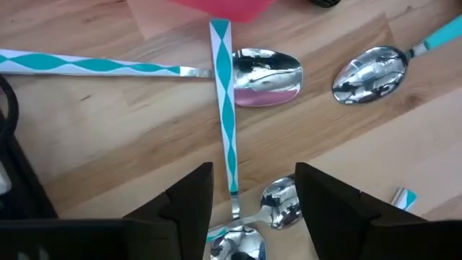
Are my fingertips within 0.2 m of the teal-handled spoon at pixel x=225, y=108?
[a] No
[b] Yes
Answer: b
